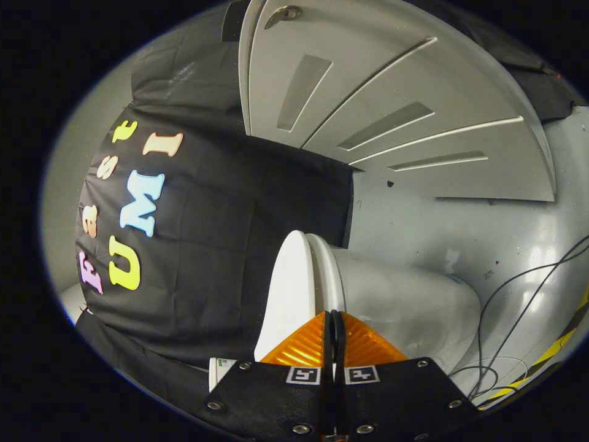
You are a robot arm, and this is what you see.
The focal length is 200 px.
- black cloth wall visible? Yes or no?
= Yes
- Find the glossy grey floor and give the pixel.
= column 454, row 227
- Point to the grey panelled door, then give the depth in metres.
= column 399, row 116, 0.170 metres
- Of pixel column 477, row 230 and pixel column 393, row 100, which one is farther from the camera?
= pixel column 477, row 230
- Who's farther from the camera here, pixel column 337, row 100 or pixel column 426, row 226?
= pixel column 426, row 226
